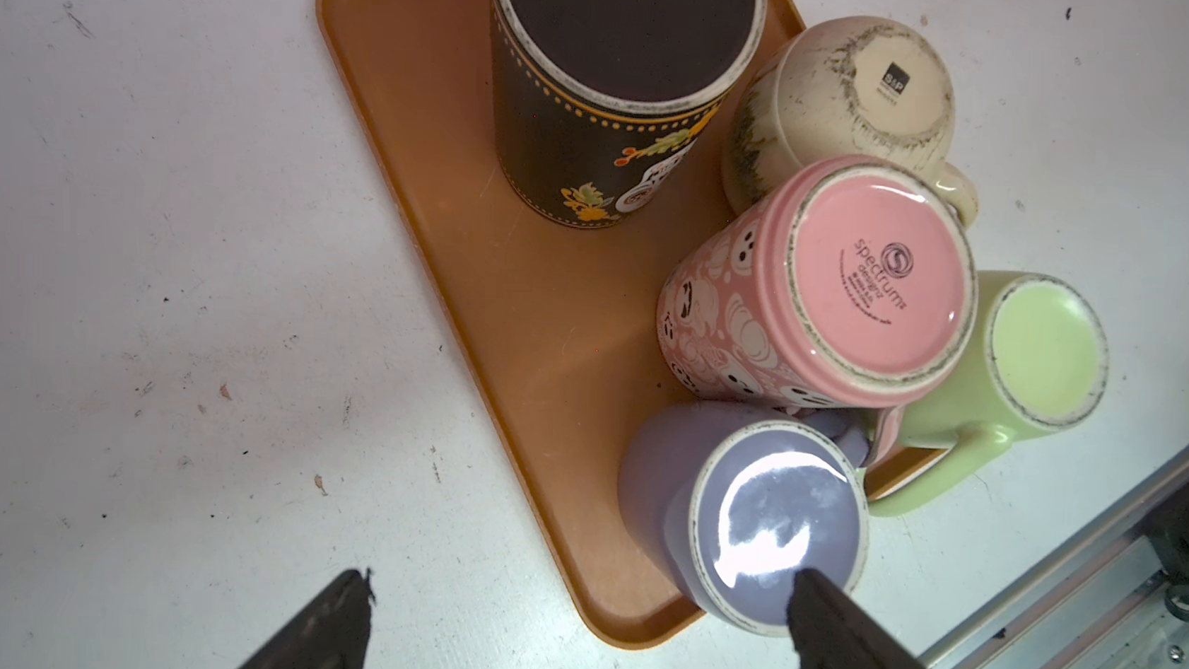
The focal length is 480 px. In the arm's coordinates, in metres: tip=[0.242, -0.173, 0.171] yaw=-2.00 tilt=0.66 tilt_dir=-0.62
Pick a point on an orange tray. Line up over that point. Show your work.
Orange tray: at (484, 266)
Going straight down, the gripper lands at: (531, 495)
Gap right in the picture ~ -0.027 m
Gap up in the picture ~ 0.112 m
Picture right, in the arm's axes = (cos(yaw), sin(yaw)) = (cos(-2.00), sin(-2.00)) = (-0.416, -0.909)
Picture up, in the arm's axes = (-sin(yaw), cos(yaw)) = (0.909, -0.416)
Move = gap right * picture right + gap up * picture up = -0.027 * (-0.416, -0.909) + 0.112 * (0.909, -0.416) = (0.113, -0.022) m
Goal = tip + move = (0.242, -0.173) + (0.113, -0.022) = (0.355, -0.195) m
Length of the move = sqrt(0.113**2 + (-0.022)**2) = 0.115 m
Lined up already (within 0.02 m)? 0.115 >= 0.02, so no
